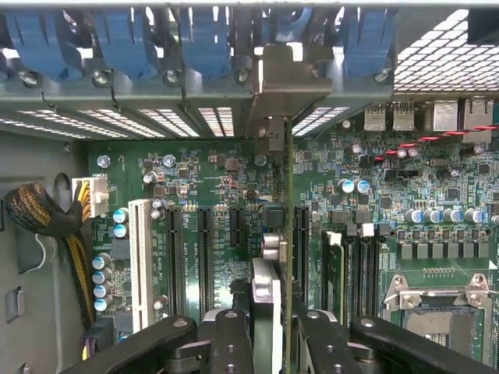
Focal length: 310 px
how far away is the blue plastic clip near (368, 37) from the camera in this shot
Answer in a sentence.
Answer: The picture puts the blue plastic clip near (368, 37) at a depth of 3.0 inches.
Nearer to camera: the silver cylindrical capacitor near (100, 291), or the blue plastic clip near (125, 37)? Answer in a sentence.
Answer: Of the silver cylindrical capacitor near (100, 291) and the blue plastic clip near (125, 37), the camera is closer to the blue plastic clip.
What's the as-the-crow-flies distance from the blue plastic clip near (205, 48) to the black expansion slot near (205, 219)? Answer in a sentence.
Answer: The real-world distance between the blue plastic clip near (205, 48) and the black expansion slot near (205, 219) is approximately 5.3 inches.
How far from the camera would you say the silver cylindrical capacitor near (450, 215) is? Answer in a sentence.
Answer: The distance from the camera to the silver cylindrical capacitor near (450, 215) is 7.9 inches.
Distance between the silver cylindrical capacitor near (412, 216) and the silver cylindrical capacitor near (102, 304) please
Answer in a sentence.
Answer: The silver cylindrical capacitor near (412, 216) and the silver cylindrical capacitor near (102, 304) sit about 8.3 inches from each other.
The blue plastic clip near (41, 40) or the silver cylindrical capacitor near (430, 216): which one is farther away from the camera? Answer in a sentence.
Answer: Seen from the camera, of the blue plastic clip near (41, 40) and the silver cylindrical capacitor near (430, 216) the further one is the silver cylindrical capacitor.
